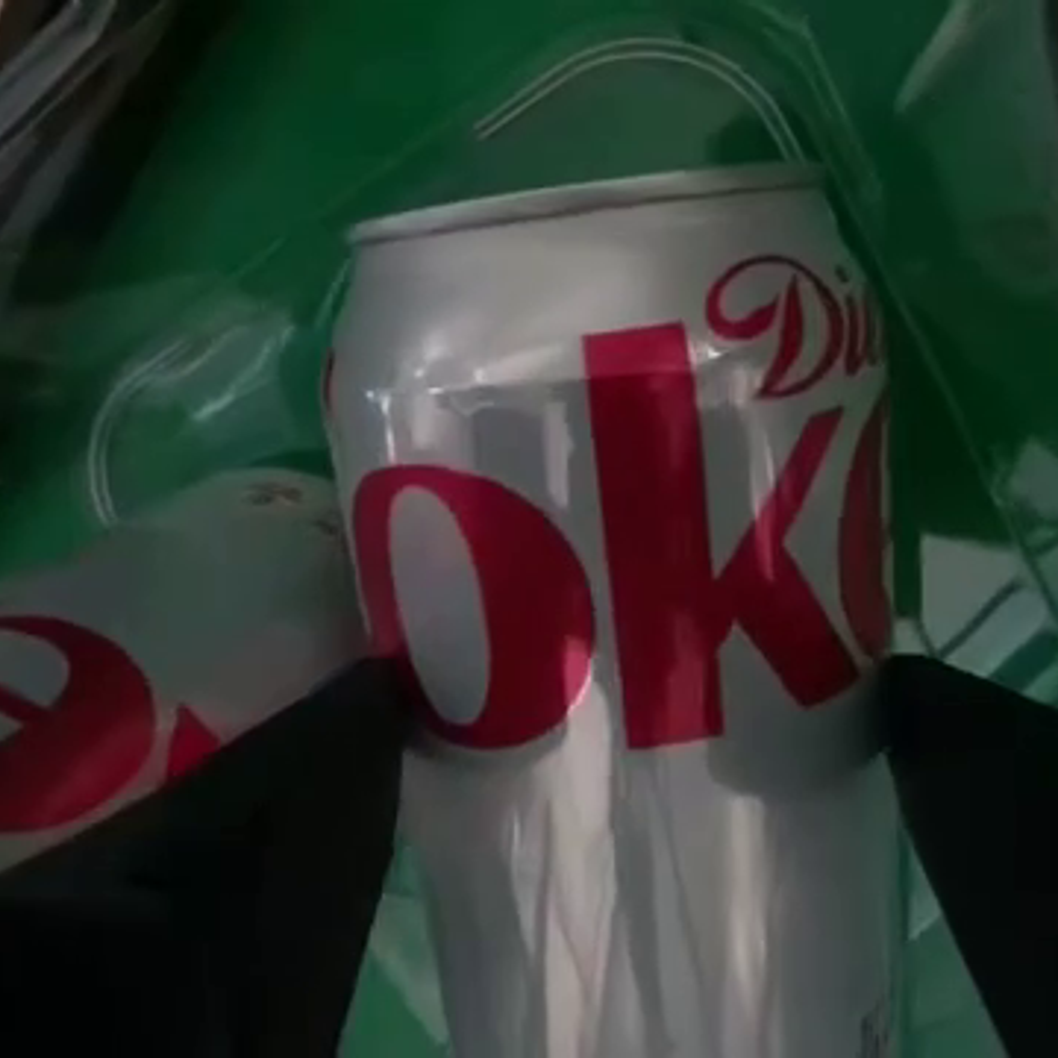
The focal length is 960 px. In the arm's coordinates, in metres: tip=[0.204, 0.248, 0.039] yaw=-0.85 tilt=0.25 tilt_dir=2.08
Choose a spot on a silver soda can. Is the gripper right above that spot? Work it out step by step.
Silver soda can: at (615, 530)
Where the gripper would land: (638, 703)
Error right in the image ≈ 0.000 m
Error up in the image ≈ 0.025 m
Image right, in the arm's axes = (cos(yaw), sin(yaw)) = (cos(-0.85), sin(-0.85)) = (0.660, -0.751)
Image up, in the arm's axes = (-sin(yaw), cos(yaw)) = (0.751, 0.660)
Move = error right × image right + error up × image up = 0.000 × (0.660, -0.751) + 0.025 × (0.751, 0.660) = (0.019, 0.017) m
Target = tip + move = (0.204, 0.248) + (0.019, 0.017) = (0.223, 0.265) m
Length of the move = √(0.019² + 0.017²) = 0.025 m
Lined up (within 0.02 m)? 0.025 ≥ 0.02, so no
